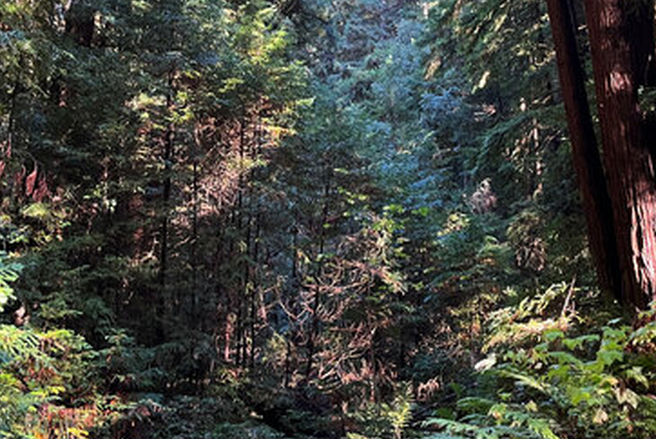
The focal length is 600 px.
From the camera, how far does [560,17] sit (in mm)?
6612

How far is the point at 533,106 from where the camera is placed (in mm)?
12687

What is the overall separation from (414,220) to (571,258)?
601 centimetres

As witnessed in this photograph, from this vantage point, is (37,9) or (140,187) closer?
(37,9)

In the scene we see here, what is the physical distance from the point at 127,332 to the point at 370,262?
4.46 metres

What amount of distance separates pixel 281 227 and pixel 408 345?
3.71 metres

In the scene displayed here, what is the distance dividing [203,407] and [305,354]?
3316 mm

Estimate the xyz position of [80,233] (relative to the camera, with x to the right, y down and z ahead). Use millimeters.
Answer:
(-4086, 196, 10130)

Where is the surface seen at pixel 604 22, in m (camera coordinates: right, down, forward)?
(2.82, -2.01, 5.89)

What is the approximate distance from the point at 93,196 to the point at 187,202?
5.58ft

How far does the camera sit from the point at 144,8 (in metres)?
10.5

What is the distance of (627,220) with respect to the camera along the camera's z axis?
18.5 ft

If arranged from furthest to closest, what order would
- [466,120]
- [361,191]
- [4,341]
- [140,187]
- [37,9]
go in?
[466,120] > [361,191] > [140,187] > [37,9] > [4,341]

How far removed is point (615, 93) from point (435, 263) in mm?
8102

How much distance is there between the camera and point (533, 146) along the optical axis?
36.5ft

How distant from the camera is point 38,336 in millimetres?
6433

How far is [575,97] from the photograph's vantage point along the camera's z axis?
6507 mm

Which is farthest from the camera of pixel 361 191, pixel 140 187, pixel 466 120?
pixel 466 120

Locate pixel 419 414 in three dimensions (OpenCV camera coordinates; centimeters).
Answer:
(145, 302, 971)

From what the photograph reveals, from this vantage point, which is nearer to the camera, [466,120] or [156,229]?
[156,229]

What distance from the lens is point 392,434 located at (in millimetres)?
9258

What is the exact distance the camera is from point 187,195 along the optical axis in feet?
36.9

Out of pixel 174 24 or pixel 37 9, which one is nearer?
pixel 37 9
